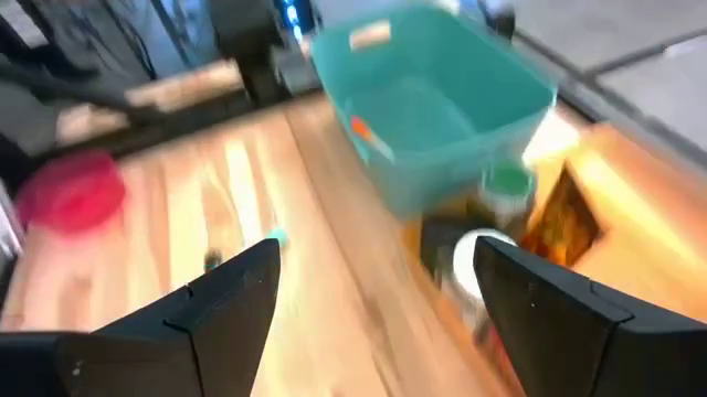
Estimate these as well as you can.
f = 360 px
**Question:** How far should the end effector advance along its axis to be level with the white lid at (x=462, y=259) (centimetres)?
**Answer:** Estimated 12.3 centimetres.

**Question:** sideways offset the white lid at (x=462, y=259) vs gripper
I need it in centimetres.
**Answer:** My estimate is 6.6 centimetres to the right.

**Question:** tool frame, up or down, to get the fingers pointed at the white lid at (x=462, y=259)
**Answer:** You'd move down.

